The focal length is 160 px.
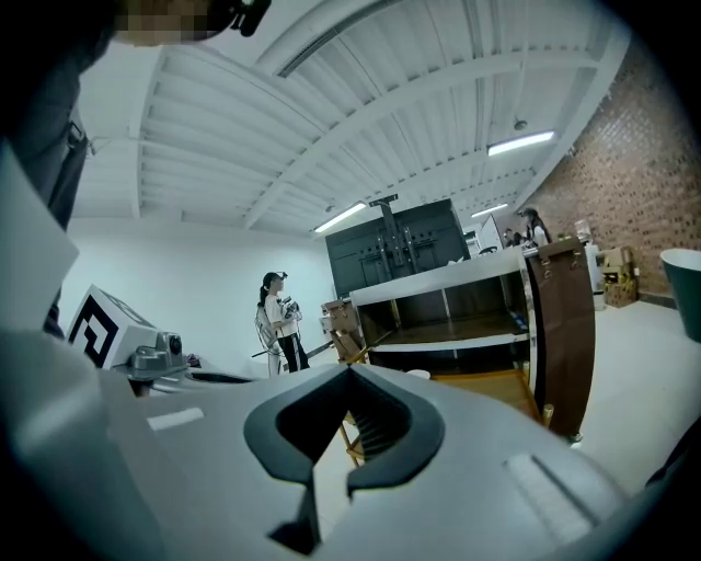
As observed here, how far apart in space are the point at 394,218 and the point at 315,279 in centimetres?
280.7

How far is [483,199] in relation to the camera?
3.950m

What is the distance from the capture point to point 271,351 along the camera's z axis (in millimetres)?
1575

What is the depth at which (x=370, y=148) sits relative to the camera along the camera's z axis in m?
1.909

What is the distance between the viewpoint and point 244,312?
8.025 ft

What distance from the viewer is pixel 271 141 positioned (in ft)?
4.826

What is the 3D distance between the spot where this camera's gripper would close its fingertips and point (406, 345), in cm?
70.9

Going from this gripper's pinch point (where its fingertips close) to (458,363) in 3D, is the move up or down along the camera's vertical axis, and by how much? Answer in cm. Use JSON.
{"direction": "down", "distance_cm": 46.8}

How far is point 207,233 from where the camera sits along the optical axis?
2.201 m

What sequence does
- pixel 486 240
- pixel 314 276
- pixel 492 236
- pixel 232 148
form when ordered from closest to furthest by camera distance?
pixel 232 148 → pixel 492 236 → pixel 486 240 → pixel 314 276

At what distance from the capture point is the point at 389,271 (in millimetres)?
1226

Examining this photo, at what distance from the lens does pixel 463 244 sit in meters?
1.179

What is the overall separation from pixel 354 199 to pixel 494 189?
3963 millimetres

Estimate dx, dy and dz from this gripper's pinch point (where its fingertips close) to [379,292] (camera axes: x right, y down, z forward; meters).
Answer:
(0.128, -0.005, 0.622)

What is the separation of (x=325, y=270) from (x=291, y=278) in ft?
3.355

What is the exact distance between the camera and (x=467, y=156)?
2171 mm

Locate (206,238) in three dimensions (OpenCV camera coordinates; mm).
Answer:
(-2413, -713, 2177)

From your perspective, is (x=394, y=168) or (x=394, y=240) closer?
(x=394, y=240)

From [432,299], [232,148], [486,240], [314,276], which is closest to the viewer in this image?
[432,299]

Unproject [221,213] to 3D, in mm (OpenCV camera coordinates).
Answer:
(-2257, -1182, 2313)

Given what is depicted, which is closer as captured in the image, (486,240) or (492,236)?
(492,236)

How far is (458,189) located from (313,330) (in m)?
4.698

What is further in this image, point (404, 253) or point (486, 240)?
point (486, 240)

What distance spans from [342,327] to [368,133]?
2238 millimetres

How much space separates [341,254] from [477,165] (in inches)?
137.44

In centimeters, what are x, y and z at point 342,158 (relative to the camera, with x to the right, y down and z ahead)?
(-13.9, -171.5, 199.7)

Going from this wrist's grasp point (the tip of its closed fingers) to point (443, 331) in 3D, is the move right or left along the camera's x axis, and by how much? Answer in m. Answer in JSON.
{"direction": "right", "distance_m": 0.461}
